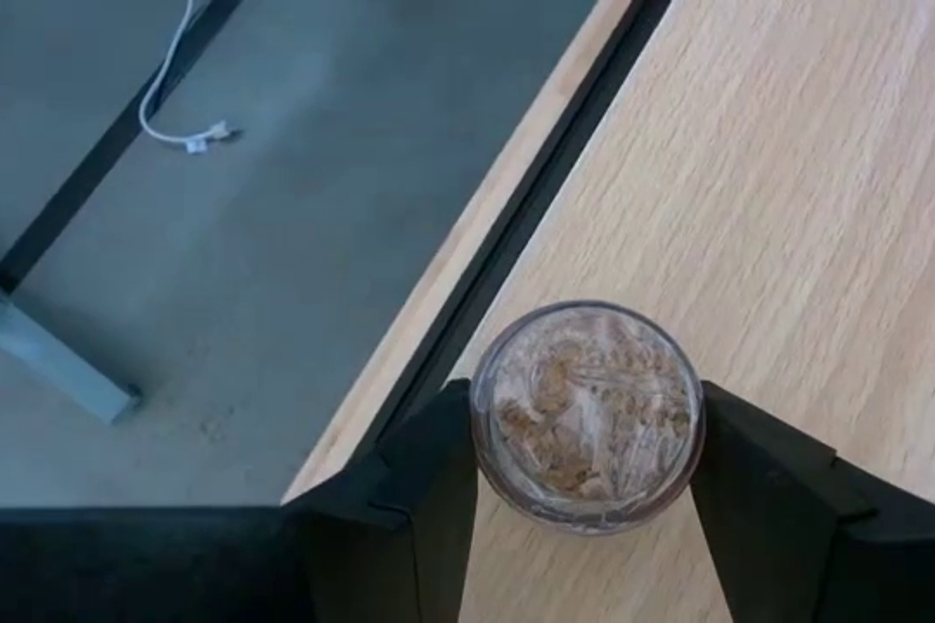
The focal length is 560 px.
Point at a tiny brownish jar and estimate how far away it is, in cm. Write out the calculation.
Pixel: (587, 404)
Edges: (587, 301), (587, 533)
Size in the image = 533 - 301 = 232 px
Physical size ≈ 3.8 cm
Distance from the camera = focal length × physical size / size in the image = 560 × 3.8 / 232 = 9.2 cm
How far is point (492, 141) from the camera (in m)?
1.102
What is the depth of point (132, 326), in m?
1.040
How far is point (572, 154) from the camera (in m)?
0.159
